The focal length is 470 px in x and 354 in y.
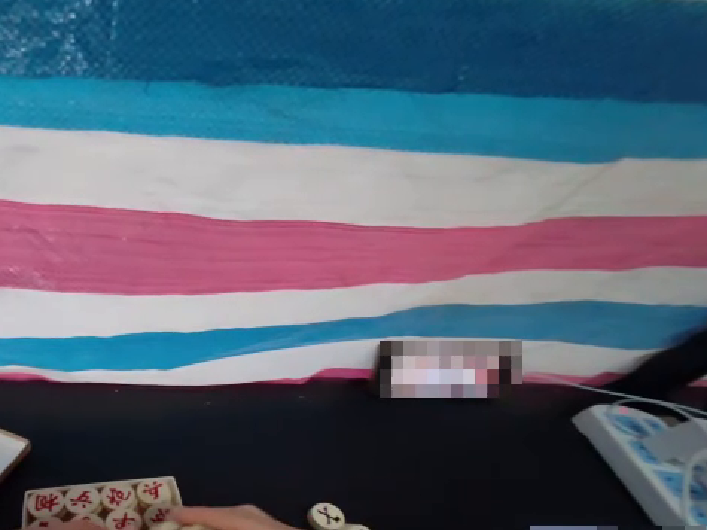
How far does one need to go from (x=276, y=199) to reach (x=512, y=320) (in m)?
0.362

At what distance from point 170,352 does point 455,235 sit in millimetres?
231

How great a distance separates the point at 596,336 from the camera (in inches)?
25.00

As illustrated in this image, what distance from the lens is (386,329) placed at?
0.513 meters

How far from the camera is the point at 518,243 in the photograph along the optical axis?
1.399ft

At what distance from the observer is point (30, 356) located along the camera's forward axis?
30.4 centimetres

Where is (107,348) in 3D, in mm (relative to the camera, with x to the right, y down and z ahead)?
(-176, 78, 320)

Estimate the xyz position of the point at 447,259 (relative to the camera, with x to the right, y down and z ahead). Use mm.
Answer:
(62, -2, 405)

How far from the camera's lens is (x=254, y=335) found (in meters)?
0.411

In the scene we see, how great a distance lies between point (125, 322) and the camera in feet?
0.995

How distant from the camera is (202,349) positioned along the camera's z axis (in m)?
0.386

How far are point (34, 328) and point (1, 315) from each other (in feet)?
0.086

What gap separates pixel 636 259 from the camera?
1.737ft

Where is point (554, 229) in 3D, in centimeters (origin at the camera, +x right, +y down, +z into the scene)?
(12.7, -2.5, 42.5)

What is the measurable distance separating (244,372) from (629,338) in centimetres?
41.3

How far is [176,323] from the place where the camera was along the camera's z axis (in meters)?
0.330
